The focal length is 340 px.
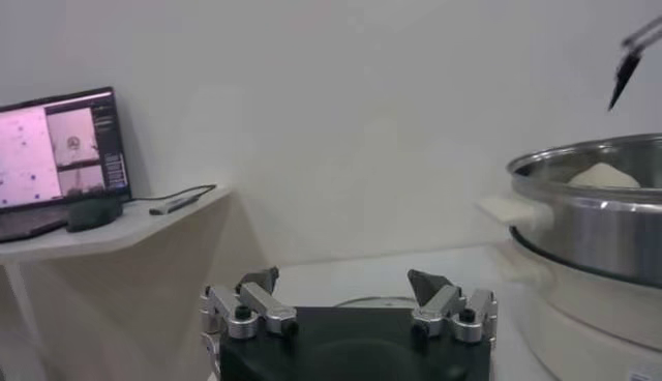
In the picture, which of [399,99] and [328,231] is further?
[328,231]

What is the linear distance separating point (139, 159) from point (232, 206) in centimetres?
24.9

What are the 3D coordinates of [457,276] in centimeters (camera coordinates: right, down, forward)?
(22.2, 15.1, 60.3)

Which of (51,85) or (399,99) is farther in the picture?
(51,85)

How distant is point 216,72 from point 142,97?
0.624ft

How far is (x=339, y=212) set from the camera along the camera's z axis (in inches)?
29.23

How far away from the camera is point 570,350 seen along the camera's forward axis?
0.32m

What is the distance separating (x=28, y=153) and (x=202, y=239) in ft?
1.54

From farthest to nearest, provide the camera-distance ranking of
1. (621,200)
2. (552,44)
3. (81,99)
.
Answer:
(81,99) → (552,44) → (621,200)

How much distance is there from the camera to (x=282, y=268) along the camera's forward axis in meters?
0.77

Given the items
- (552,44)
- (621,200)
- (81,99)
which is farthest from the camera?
(81,99)

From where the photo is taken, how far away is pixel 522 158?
0.42 m

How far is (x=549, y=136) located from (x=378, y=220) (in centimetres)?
37.2

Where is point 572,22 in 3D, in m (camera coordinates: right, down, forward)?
(0.435, -0.307, 0.610)

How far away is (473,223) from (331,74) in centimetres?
42.3

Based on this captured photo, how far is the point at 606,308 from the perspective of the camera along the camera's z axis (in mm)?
278

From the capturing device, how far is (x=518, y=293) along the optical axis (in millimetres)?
518

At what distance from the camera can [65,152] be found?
794mm

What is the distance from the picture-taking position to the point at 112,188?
787 mm

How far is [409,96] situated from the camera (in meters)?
0.68

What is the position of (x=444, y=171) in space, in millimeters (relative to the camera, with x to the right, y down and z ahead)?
(228, -42, 694)

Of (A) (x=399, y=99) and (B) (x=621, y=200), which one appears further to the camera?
(A) (x=399, y=99)

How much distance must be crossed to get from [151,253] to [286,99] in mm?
500
